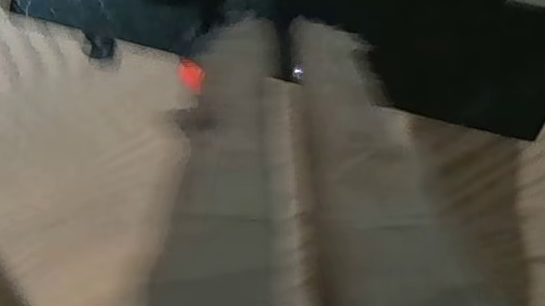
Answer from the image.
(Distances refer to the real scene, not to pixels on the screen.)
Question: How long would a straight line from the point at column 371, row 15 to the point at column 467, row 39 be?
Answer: Roughly 0.049 m in a straight line.

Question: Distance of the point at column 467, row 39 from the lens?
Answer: The point at column 467, row 39 sits about 0.302 m away.

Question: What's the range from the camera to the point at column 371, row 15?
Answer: About 0.287 m.

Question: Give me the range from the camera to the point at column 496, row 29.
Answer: Depth: 0.302 m.

